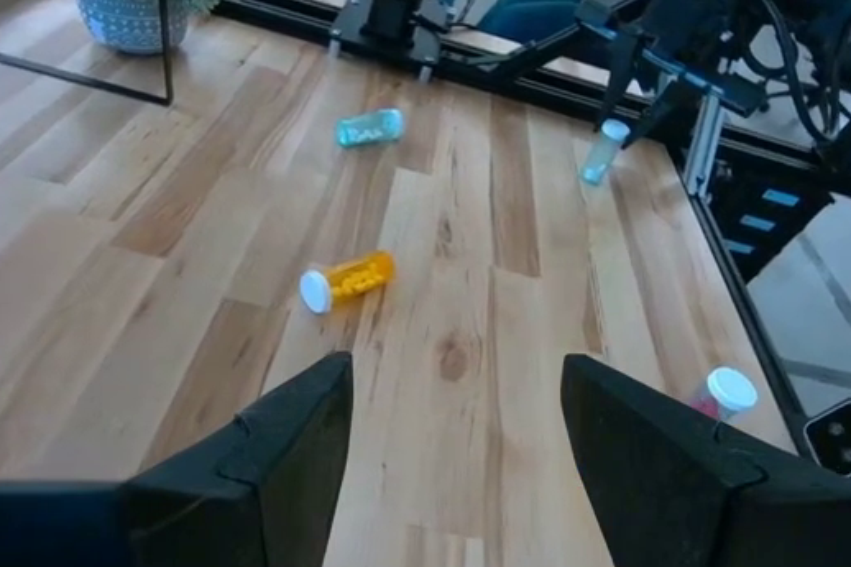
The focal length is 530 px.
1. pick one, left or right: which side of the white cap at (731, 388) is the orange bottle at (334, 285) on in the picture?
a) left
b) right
a) left
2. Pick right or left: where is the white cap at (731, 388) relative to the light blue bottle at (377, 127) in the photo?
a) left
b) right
b) right
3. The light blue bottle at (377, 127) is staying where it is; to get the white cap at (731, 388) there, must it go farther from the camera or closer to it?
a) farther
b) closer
a) farther
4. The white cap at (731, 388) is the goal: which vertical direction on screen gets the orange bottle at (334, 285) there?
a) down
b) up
a) down
